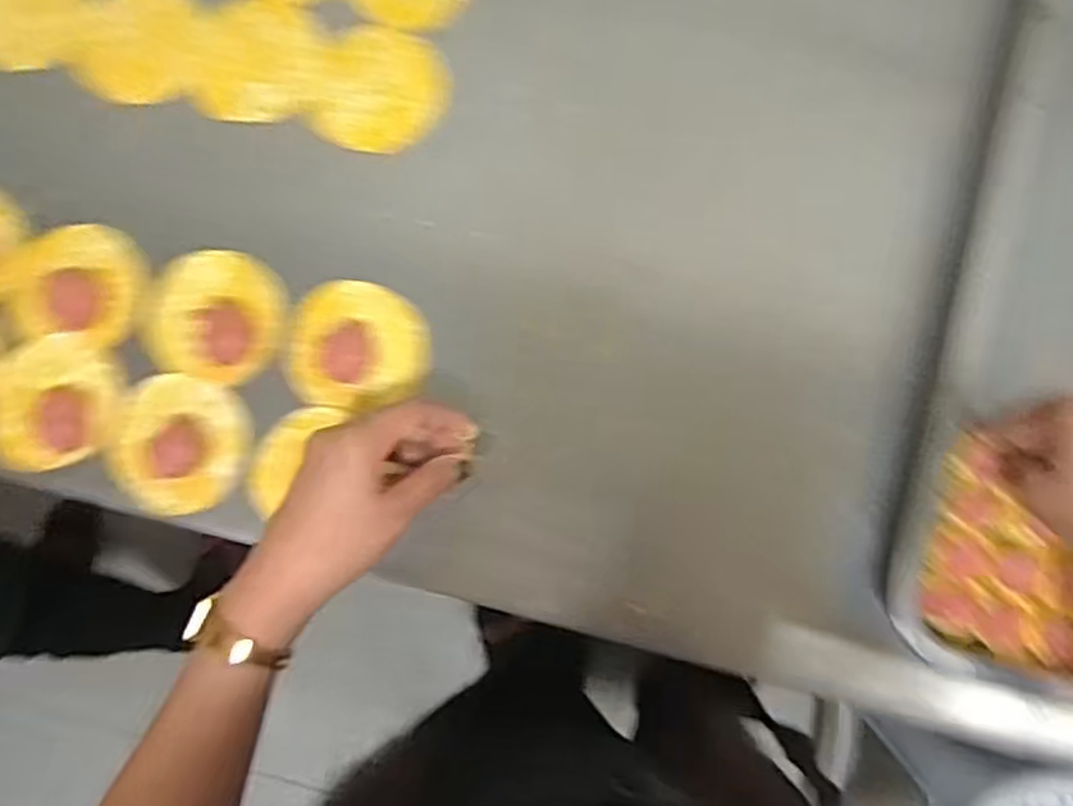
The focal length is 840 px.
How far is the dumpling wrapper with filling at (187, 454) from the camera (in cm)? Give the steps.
Endpoints: (107, 445), (251, 445)
Physical size ≈ 9.0 cm
Size in the image = 251 − 107 = 144 px
Distance = focal length × physical size ÷ size in the image = 840 × 9.0 ÷ 144 = 52.5 cm
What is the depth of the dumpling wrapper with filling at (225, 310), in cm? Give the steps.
Endpoints: (146, 318), (286, 318)
Physical size ≈ 8.8 cm
Size in the image = 286 − 146 = 140 px
Distance = focal length × physical size ÷ size in the image = 840 × 8.8 ÷ 140 = 52.8 cm
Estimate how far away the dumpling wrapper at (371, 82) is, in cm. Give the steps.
Endpoints: (311, 106), (447, 106)
Physical size ≈ 8.8 cm
Size in the image = 447 − 311 = 136 px
Distance = focal length × physical size ÷ size in the image = 840 × 8.8 ÷ 136 = 54.4 cm
